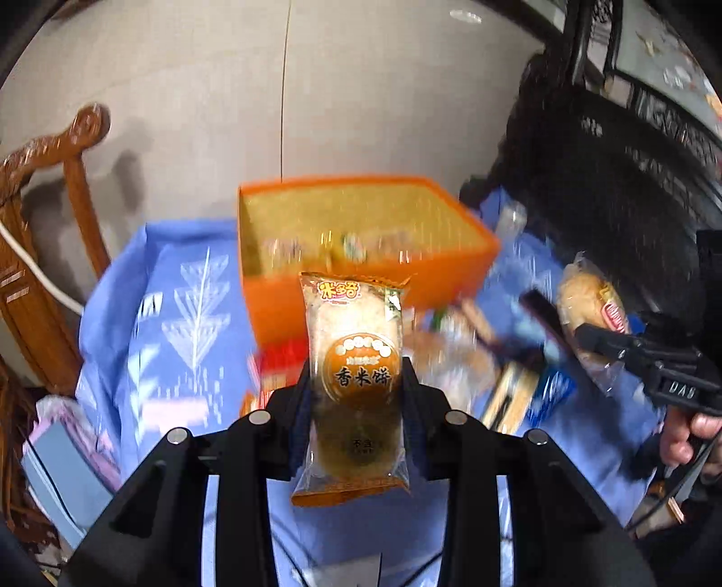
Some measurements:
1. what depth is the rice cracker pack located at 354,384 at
Approximately 10 cm.
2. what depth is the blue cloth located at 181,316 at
Approximately 34 cm.
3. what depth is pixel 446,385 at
Approximately 26 cm.
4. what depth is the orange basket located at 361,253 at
Approximately 41 cm.
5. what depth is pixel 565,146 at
Approximately 43 cm.
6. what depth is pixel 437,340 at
Approximately 30 cm.
